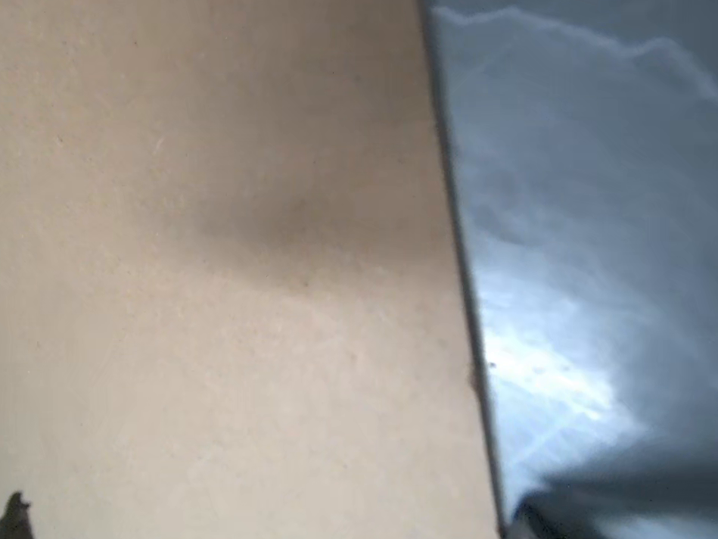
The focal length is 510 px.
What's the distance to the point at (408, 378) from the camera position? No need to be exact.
Roughly 10 centimetres from the viewpoint.
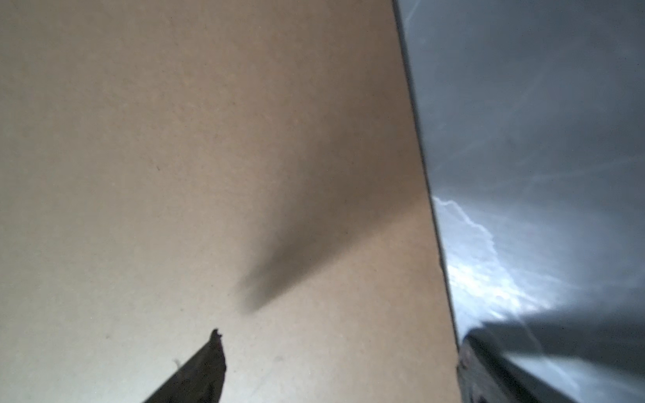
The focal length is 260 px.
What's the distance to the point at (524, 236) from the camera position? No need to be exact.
Roughly 7 centimetres from the viewpoint.
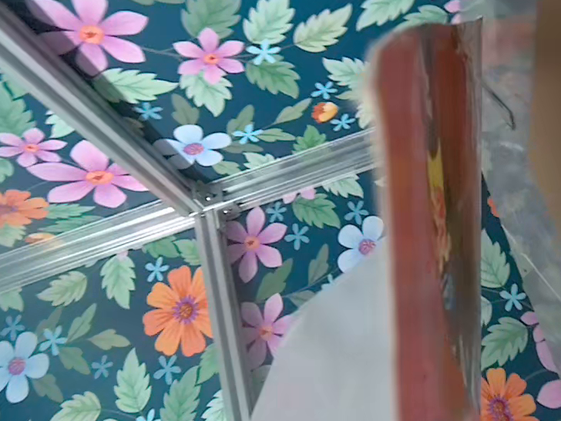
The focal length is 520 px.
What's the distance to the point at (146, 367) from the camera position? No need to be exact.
Roughly 78 centimetres from the viewpoint.
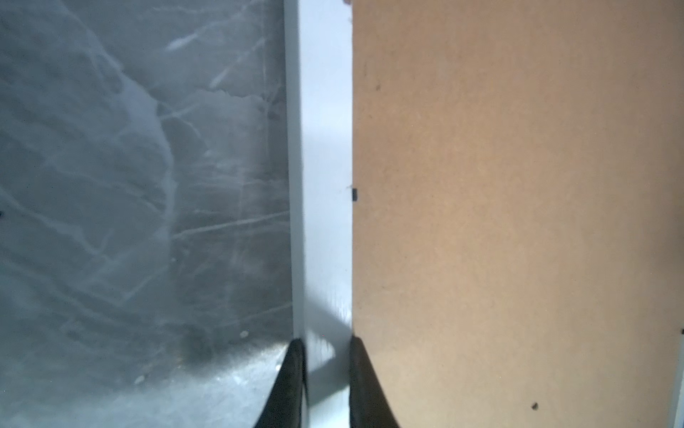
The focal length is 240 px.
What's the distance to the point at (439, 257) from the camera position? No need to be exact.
Roughly 11 centimetres from the viewpoint.
